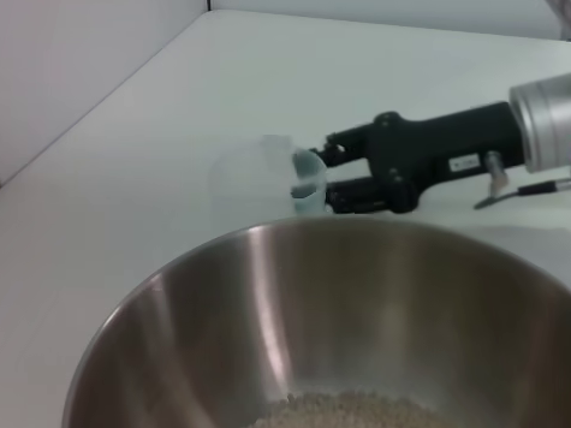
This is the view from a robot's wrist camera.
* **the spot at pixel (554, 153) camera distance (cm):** 42.5
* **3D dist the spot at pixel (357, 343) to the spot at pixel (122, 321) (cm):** 13.5
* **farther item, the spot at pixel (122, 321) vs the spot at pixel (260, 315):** spot at pixel (260, 315)
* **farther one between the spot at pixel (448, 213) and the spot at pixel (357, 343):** spot at pixel (448, 213)
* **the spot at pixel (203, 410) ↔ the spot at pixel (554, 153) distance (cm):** 24.4
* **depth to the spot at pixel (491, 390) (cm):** 36.1
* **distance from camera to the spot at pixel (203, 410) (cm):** 35.6
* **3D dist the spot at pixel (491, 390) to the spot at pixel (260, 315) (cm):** 11.9
